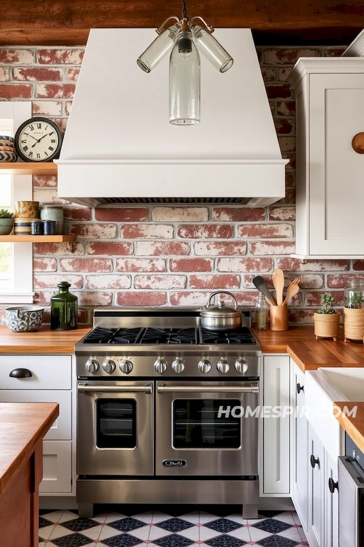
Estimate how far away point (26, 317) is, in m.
3.041
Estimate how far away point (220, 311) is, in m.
2.959
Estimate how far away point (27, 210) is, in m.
3.152
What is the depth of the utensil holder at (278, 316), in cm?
310.9
